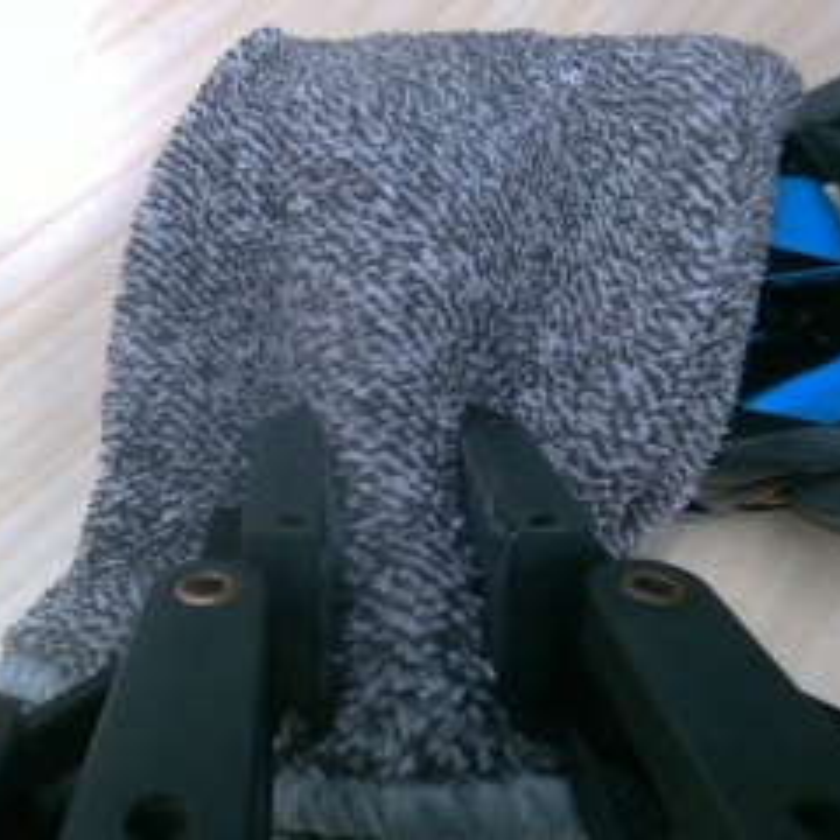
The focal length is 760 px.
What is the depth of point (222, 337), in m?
0.112
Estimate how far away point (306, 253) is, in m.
0.100
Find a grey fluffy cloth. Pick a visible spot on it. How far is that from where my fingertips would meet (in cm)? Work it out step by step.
Where the fingertips would meet: at (377, 470), depth ≈ 11.4 cm
Grey fluffy cloth: at (453, 218), depth ≈ 9.8 cm
Forward = object depth − fingertip depth = 9.8 − 11.4 = -1.6 cm
Right of the fingertips ≈ 0.9 cm
Down from the fingertips ≈ -3.4 cm
Straight-line distance = √(forward² + right² + down²) = √((-1.6)² + 0.9² + (-3.4)²) = 3.9 cm
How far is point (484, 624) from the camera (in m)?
0.083
